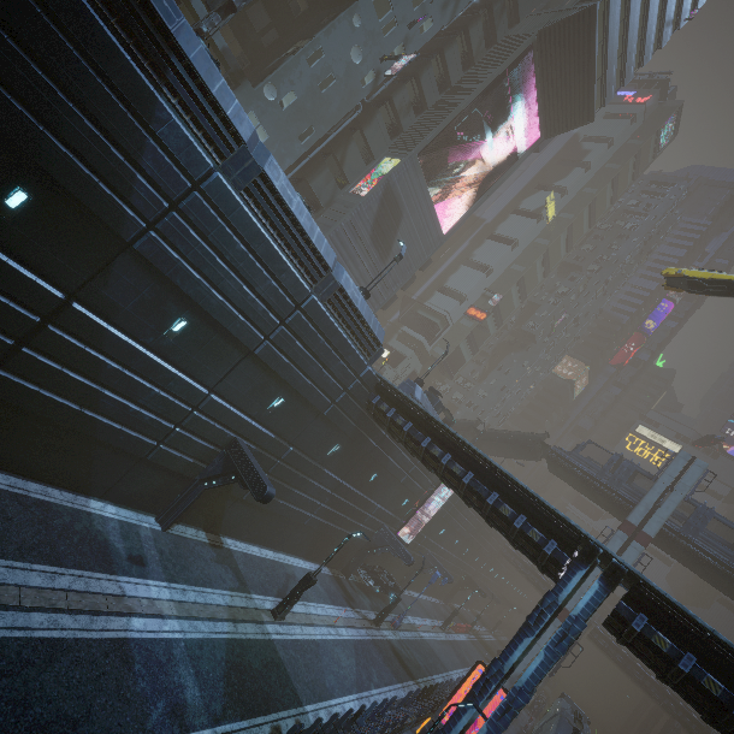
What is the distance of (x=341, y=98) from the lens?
25796 millimetres

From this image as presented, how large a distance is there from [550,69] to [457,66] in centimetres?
852

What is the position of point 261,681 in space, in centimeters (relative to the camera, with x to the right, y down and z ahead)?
(-390, 1160, 1432)

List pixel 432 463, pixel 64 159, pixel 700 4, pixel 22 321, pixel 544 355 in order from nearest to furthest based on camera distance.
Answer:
pixel 64 159 < pixel 22 321 < pixel 432 463 < pixel 700 4 < pixel 544 355

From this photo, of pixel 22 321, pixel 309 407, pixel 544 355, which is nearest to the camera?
pixel 22 321

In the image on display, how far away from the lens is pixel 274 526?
23.0 metres

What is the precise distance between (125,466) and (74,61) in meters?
13.2

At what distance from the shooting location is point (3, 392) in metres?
11.4

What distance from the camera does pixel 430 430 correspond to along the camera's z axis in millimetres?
19248

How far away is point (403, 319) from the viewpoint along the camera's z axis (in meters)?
60.2

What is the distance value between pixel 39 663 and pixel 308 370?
12658mm

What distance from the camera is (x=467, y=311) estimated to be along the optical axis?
58855 mm

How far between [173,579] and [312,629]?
8759mm

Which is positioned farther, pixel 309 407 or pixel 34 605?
pixel 309 407

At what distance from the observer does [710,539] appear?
31581 mm

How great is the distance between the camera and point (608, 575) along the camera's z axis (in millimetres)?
13730

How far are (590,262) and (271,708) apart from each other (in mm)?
83557

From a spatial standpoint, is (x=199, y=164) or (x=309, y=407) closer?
(x=199, y=164)

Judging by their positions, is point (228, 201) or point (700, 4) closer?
point (228, 201)

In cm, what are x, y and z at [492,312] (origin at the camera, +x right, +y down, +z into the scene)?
(1901, -833, 5864)

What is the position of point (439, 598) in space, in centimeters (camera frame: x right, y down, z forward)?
(981, 3141, 5293)

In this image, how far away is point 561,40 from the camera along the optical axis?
1246 inches

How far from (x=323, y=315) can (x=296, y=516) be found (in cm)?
1316
